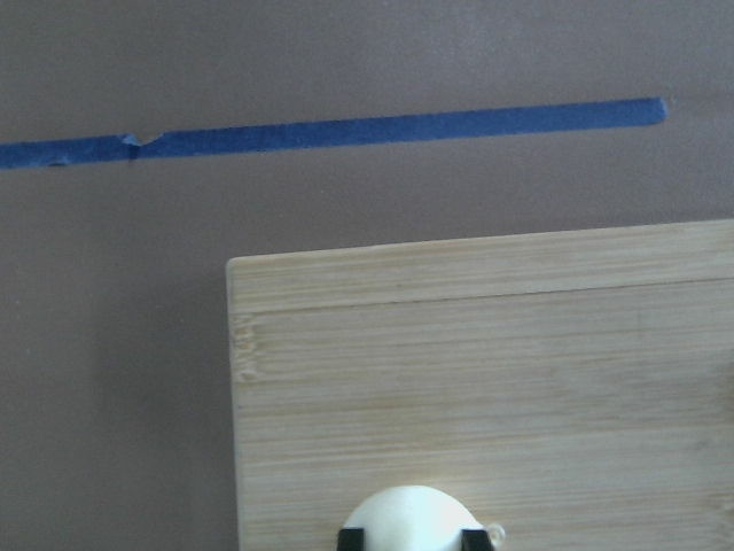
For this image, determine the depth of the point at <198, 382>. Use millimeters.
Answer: It's roughly 193 millimeters from the lens.
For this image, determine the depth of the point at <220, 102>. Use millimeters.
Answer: It's roughly 201 millimeters from the lens.
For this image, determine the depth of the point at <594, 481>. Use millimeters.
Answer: It's roughly 170 millimeters from the lens.
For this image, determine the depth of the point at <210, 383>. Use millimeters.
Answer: It's roughly 193 millimeters from the lens.
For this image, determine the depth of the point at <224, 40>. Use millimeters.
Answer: It's roughly 202 millimeters from the lens.
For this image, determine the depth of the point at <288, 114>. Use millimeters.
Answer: It's roughly 200 millimeters from the lens.
